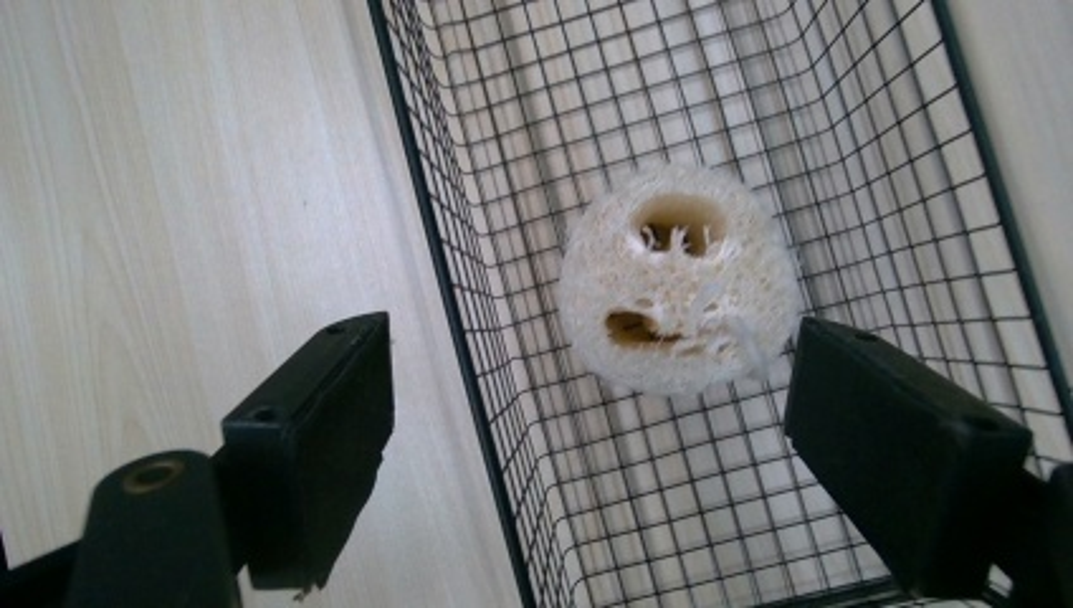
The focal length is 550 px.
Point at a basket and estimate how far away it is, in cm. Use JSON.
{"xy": [669, 513], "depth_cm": 21.8}
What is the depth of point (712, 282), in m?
0.14
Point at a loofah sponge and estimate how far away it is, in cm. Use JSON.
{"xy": [679, 297], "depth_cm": 14.2}
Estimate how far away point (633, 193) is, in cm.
14.8
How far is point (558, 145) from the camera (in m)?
0.23
